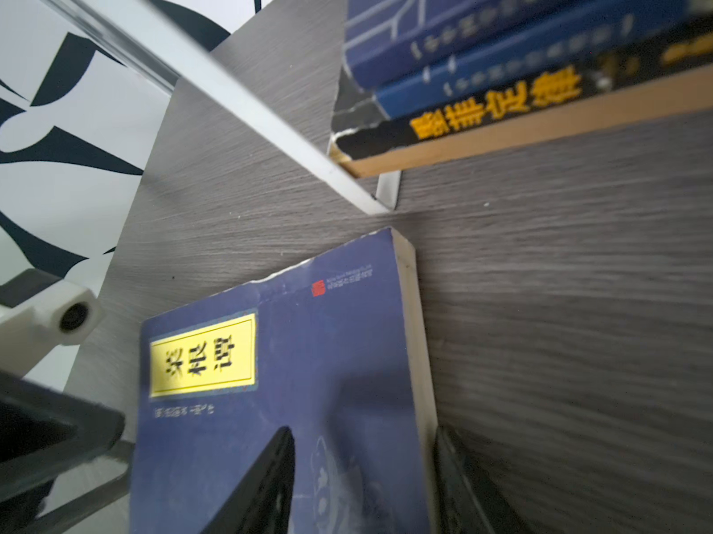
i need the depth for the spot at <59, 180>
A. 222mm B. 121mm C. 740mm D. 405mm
D. 405mm
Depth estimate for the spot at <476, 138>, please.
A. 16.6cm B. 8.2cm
B. 8.2cm
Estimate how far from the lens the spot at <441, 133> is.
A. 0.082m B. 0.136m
A. 0.082m
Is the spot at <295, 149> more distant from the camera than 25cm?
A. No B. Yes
A. No
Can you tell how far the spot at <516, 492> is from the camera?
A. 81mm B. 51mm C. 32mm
A. 81mm
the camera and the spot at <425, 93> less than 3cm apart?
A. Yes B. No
B. No
